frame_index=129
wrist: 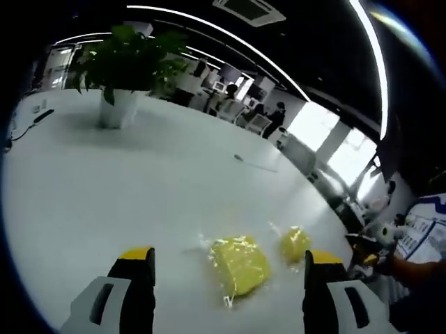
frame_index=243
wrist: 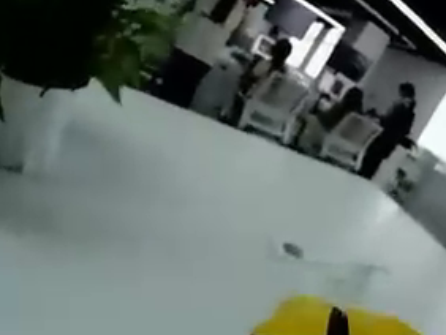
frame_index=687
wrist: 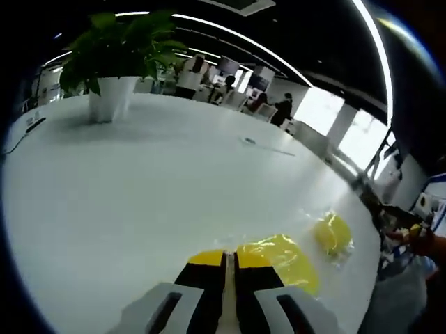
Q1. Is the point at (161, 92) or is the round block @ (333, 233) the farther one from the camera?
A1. the point at (161, 92)

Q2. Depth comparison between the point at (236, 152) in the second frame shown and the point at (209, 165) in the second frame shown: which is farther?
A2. the point at (236, 152) in the second frame shown

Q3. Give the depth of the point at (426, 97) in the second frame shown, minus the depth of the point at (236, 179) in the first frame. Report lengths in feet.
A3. 14.4 ft

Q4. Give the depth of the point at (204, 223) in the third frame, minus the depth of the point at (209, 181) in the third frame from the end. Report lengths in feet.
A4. -0.6 ft

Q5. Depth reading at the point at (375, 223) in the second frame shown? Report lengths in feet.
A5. 2.7 ft

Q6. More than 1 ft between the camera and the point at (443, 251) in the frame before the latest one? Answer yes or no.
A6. yes

